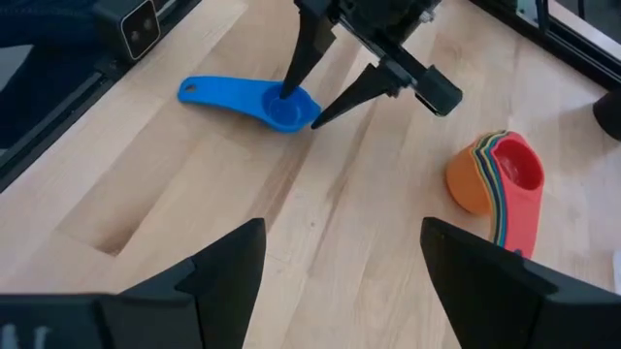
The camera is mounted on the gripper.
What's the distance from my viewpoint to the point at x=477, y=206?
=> Approx. 32 centimeters.
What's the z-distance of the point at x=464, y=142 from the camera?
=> Approx. 39 centimeters.
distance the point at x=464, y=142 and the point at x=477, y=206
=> Approx. 10 centimeters.
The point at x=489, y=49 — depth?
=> Approx. 48 centimeters.
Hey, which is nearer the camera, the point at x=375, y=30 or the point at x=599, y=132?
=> The point at x=375, y=30.
